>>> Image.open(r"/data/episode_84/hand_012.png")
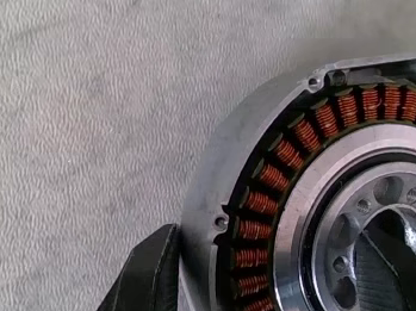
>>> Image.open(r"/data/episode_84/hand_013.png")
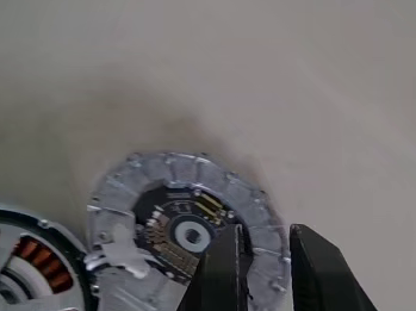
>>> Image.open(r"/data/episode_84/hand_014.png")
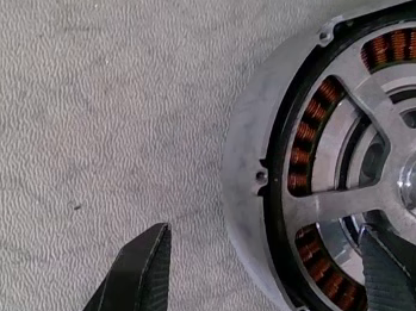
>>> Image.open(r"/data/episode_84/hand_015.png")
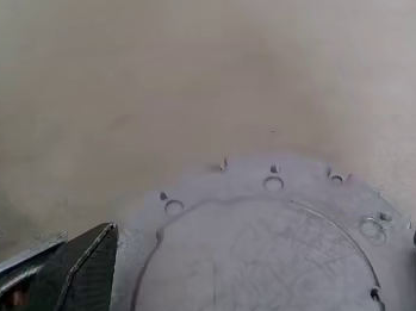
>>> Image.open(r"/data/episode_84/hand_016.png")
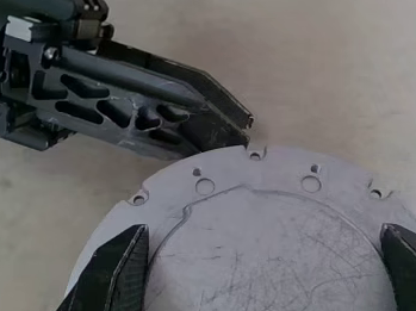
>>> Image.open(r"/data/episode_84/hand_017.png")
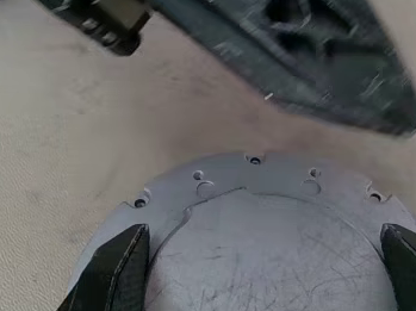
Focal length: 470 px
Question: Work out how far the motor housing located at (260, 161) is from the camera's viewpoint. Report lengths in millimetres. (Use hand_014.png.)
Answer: 106 mm

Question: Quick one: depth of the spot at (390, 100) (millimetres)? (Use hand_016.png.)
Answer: 200 mm

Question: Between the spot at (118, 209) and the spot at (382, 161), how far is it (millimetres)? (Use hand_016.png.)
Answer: 109 mm

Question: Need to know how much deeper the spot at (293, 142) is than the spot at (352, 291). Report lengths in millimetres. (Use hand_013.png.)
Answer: 188 mm

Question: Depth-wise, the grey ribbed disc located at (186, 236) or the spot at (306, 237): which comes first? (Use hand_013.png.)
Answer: the spot at (306, 237)

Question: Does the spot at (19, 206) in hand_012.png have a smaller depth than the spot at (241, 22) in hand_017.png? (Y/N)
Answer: N

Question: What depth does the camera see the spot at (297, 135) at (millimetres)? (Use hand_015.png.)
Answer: 162 mm

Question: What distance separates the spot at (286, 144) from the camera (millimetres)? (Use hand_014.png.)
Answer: 106 mm

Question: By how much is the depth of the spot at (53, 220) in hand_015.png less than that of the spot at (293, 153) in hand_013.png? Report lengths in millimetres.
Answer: 90 mm

